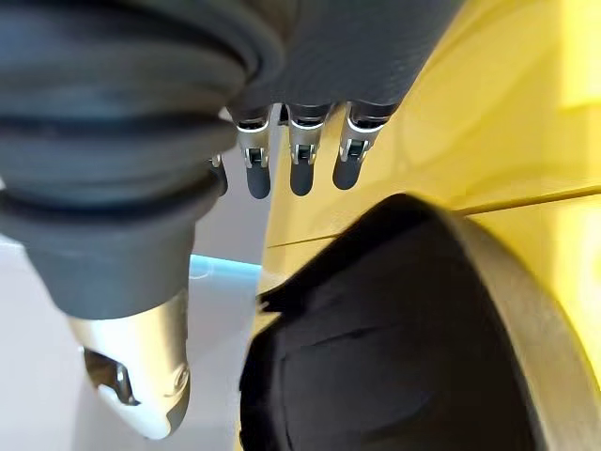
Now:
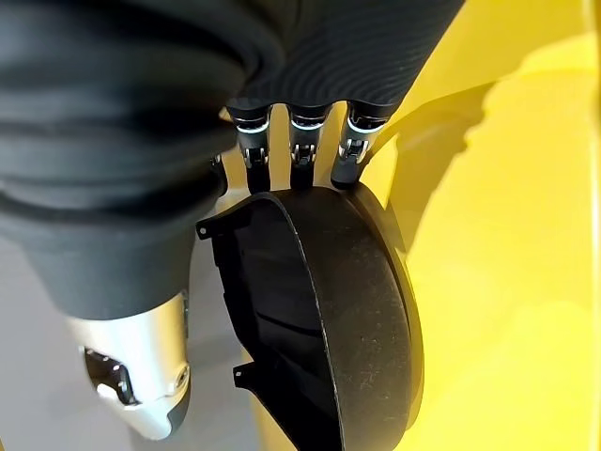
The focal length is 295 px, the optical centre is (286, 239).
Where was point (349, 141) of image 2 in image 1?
on the gripper
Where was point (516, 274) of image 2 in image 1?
out of view
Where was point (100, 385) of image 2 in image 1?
on the gripper
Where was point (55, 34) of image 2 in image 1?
on the gripper
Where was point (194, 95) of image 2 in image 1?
on the gripper
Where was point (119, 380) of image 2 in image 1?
on the gripper
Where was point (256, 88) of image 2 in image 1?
on the gripper
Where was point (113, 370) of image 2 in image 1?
on the gripper
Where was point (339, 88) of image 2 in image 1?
on the gripper
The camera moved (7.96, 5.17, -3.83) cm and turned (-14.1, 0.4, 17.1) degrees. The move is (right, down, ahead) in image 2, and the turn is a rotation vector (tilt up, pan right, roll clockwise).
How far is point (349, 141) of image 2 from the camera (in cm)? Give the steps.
In image 1: it moves with the camera, so can't triangulate
Estimated depth ~ 12.4 cm
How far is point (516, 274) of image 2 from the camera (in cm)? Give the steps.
In image 1: out of view, so can't triangulate
Estimated depth ~ 10.4 cm
